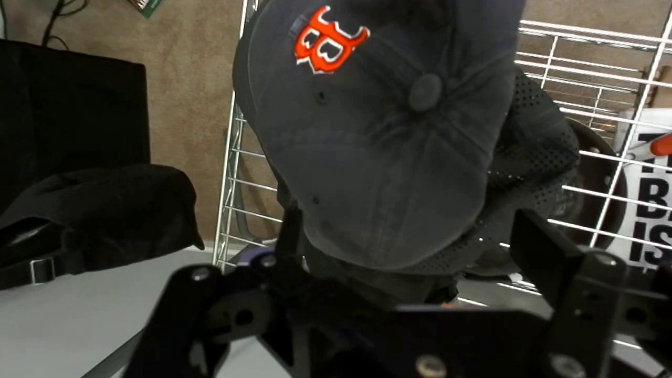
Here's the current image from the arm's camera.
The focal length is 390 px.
Prompt: From the surface at [197, 129], how far is the surface at [475, 340] in mm?
Response: 1538mm.

Prompt: Please estimate how far the surface at [342, 47] lies from the surface at [503, 64]. In mm, please.
Response: 73mm.

Prompt: Tell me which of the surface at [342, 47] and the surface at [386, 277] is more distant from the lens.
Response: The surface at [386, 277].

